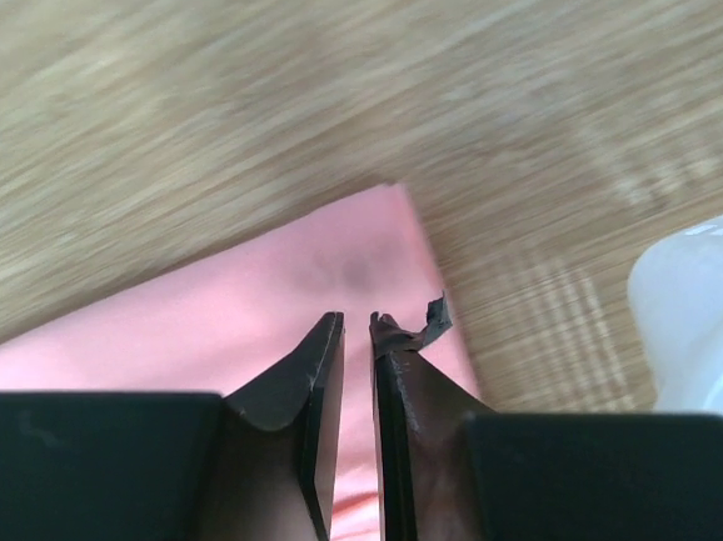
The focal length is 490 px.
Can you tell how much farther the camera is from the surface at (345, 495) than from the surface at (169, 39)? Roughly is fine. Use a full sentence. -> Seen from the camera, the surface at (345, 495) lies further off than the surface at (169, 39) by about 0.04 m.
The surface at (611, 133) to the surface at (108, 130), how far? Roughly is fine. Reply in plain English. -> Straight-line distance, the surface at (611, 133) to the surface at (108, 130): 0.16 m.
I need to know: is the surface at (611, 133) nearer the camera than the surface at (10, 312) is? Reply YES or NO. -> YES
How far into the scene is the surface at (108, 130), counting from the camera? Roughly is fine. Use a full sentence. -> The range from the camera to the surface at (108, 130) is 0.16 m.
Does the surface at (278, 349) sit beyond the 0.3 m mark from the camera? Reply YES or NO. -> NO
